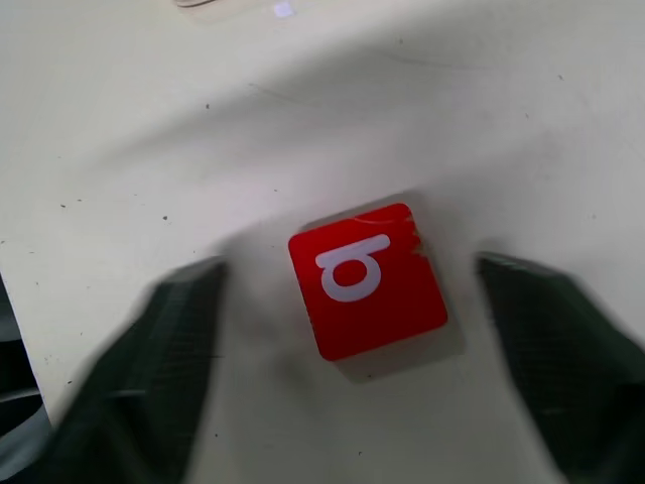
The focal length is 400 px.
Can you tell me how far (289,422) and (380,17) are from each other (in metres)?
0.125

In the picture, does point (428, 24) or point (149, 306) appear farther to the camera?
point (428, 24)

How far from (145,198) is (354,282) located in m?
0.069

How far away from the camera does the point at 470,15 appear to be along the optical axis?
0.127m

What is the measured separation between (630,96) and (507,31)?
43 millimetres

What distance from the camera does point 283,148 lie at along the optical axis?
0.400 feet

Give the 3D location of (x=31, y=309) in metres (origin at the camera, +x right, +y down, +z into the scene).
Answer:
(-0.084, 0.020, 0.117)

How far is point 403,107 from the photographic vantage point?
123 millimetres

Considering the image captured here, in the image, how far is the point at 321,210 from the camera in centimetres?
11.9

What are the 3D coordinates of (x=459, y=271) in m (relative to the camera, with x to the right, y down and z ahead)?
(0.041, 0.009, 0.114)

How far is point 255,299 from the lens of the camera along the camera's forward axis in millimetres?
113

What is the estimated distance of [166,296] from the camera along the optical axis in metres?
0.074

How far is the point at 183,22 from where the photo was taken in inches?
5.00

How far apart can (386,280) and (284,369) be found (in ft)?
0.123

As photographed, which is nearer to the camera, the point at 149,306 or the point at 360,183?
the point at 149,306

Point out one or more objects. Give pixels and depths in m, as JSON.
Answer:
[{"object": "block", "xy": [367, 280], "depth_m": 0.099}]

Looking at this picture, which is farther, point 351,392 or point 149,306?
point 351,392

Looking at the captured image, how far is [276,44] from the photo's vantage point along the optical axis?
0.414 ft
